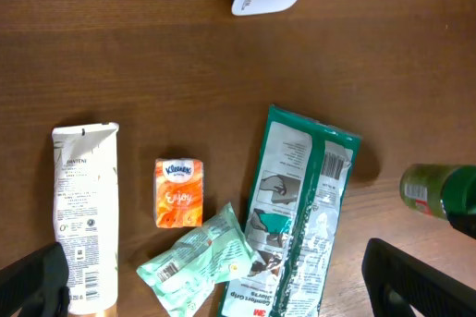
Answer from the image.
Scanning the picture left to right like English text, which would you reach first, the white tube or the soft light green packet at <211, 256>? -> the white tube
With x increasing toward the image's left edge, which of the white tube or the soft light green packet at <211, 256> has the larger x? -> the white tube
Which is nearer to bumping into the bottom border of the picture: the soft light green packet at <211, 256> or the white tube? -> the soft light green packet
